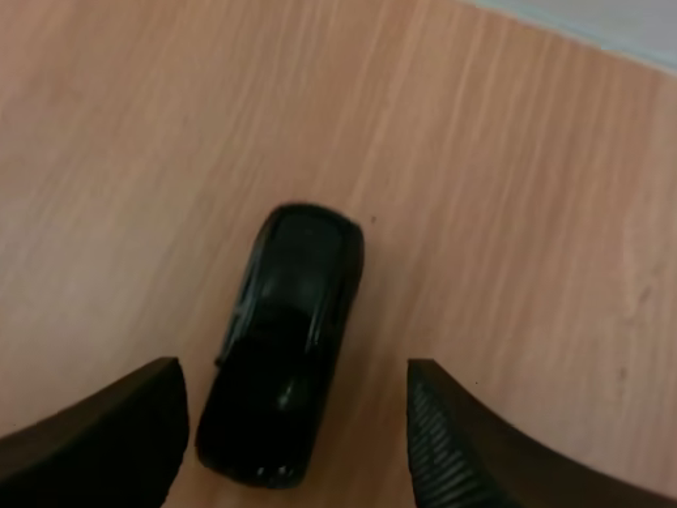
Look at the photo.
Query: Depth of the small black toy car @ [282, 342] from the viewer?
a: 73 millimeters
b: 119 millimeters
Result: b
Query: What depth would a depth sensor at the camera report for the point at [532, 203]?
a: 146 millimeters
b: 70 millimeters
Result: a
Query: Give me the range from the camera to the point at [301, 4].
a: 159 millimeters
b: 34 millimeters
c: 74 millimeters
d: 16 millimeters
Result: a
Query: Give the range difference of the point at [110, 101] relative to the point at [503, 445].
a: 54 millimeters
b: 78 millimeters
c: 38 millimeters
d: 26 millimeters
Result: b
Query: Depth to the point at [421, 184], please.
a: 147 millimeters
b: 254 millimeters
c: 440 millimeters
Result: a
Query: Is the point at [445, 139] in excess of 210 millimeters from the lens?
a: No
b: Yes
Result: a
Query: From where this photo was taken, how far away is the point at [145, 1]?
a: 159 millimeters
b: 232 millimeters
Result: a
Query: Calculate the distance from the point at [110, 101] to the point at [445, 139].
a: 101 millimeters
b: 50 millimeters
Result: a
